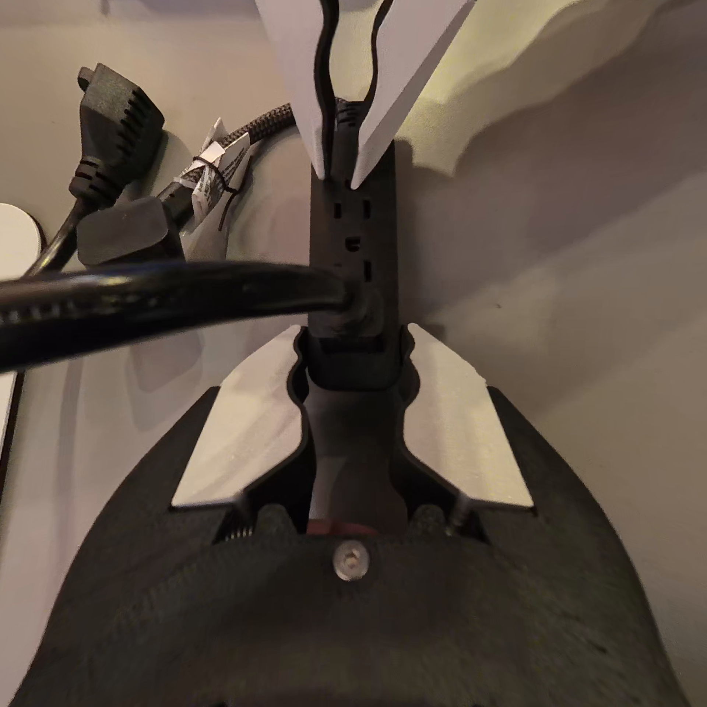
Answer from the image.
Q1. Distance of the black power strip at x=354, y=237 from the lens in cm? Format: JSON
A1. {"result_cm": 12.9}

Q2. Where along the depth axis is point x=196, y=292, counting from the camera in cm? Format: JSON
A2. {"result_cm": 3.9}

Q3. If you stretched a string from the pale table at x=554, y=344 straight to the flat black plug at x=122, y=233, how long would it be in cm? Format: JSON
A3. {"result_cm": 19.2}

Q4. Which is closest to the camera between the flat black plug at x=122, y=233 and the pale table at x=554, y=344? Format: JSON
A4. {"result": "flat black plug"}

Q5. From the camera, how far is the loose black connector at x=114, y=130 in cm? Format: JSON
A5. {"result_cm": 14.3}

